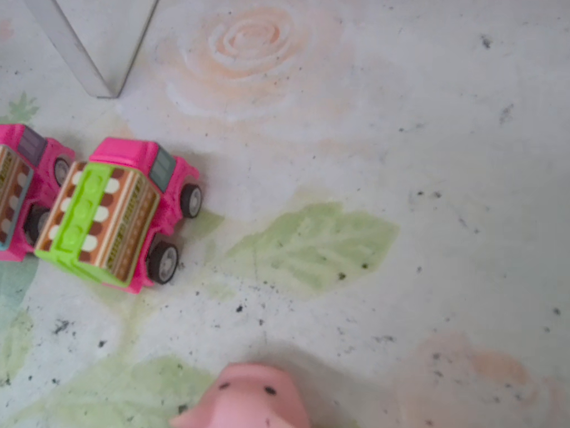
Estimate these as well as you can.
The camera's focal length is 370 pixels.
Based on this photo, what's the distance between point x=383, y=20 and point x=112, y=14?
A: 22.0 centimeters
B: 4.0 centimeters
C: 12.5 centimeters
D: 7.1 centimeters
C
Work out whether point x=112, y=14 or point x=518, y=85 is the more distant one.
A: point x=518, y=85
B: point x=112, y=14
B
Which is the closer of the two, point x=191, y=212 or point x=4, y=102?
A: point x=4, y=102
B: point x=191, y=212
B
Point x=155, y=6 vs point x=312, y=322: how much deeper into the scene is the first?
A: 11.1 centimeters
B: 3.0 centimeters
C: 4.7 centimeters
D: 7.2 centimeters
D
What is the distance between the camera and point x=383, y=20?
A: 16.6 centimeters
B: 28.3 centimeters
A
